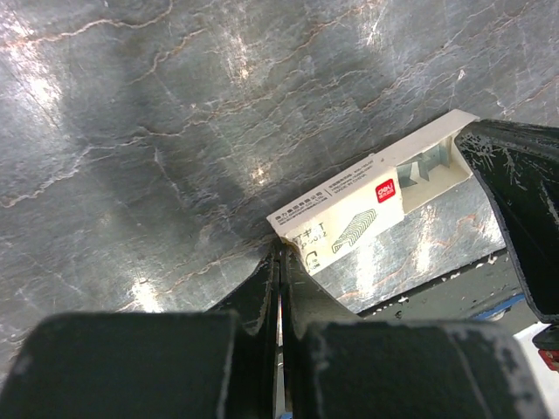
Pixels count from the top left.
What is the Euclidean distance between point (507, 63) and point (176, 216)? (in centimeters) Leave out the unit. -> 15.9
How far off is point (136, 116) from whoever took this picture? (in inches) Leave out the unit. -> 4.1
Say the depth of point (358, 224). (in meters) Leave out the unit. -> 0.139
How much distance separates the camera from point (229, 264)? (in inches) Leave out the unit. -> 5.7
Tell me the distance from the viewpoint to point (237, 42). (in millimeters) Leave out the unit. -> 105
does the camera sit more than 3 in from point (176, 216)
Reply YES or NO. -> YES
